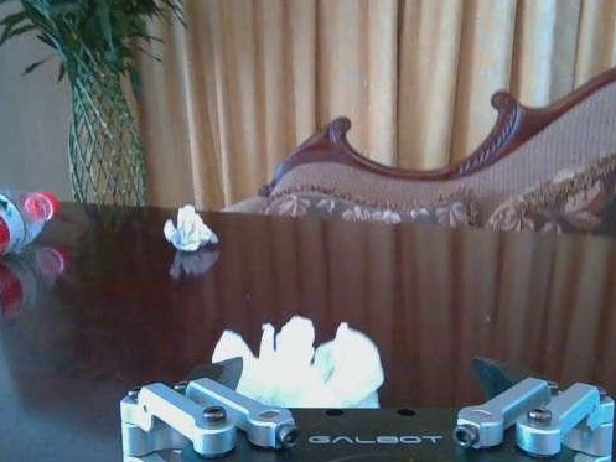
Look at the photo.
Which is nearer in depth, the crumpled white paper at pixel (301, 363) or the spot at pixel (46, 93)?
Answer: the crumpled white paper at pixel (301, 363)
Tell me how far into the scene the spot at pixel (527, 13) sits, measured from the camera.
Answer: 187cm
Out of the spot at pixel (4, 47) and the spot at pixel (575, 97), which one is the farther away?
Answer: the spot at pixel (4, 47)
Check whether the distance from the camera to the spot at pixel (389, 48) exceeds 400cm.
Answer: no
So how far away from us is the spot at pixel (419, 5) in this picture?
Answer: 206cm
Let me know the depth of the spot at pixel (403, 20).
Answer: 207cm
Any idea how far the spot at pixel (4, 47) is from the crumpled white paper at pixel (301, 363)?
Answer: 283cm
